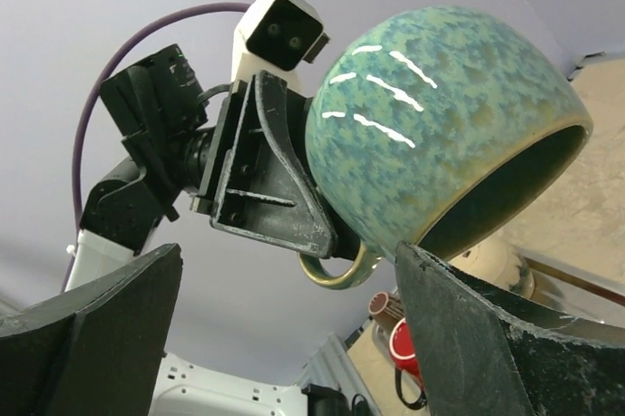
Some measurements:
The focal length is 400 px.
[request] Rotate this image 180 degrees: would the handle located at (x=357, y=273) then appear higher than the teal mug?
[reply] yes
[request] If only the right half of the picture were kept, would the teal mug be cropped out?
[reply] no
